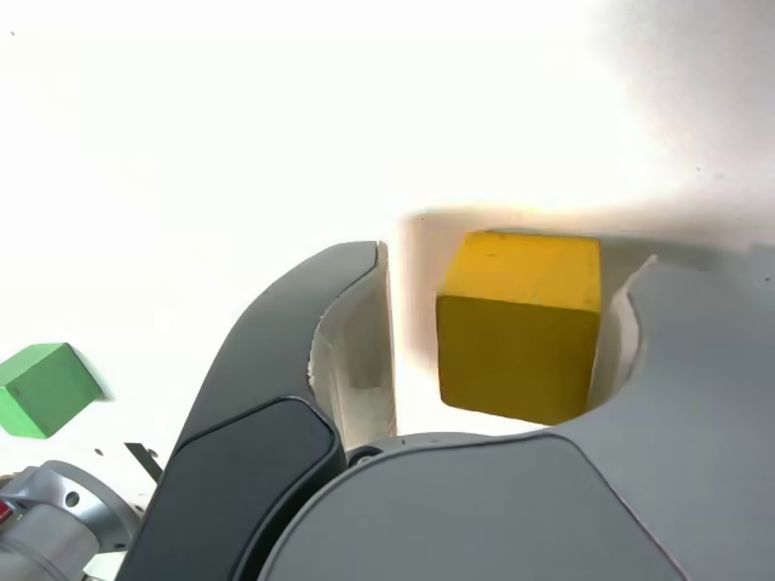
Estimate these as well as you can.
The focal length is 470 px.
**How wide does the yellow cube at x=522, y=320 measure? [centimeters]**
About 3.8 centimeters.

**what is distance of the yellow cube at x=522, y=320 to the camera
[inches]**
About 4.5 inches.

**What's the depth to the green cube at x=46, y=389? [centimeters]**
About 27.0 centimeters.

